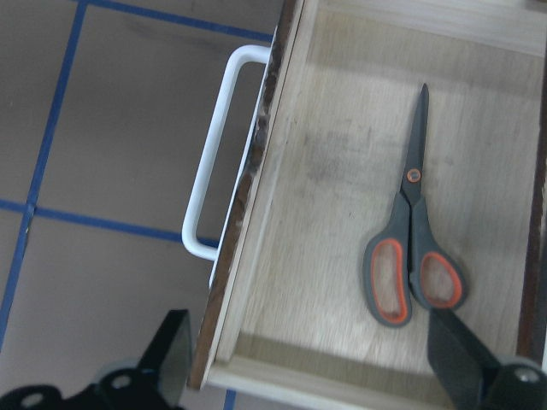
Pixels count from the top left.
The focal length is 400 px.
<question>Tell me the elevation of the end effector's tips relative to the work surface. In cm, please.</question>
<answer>The tips are 26.1 centimetres up.</answer>
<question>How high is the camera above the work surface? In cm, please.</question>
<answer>The camera is at 42.7 centimetres.</answer>
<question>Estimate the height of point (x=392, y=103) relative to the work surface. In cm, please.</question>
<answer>Its height is 11.8 centimetres.</answer>
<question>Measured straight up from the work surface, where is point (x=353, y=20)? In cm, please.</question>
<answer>Its height is 12.1 centimetres.</answer>
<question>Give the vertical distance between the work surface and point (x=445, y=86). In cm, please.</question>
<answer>Its height is 12.3 centimetres.</answer>
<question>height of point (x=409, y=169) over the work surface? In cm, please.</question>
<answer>Its height is 12.5 centimetres.</answer>
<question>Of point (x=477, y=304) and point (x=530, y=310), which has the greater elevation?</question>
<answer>Point (x=530, y=310) is higher.</answer>
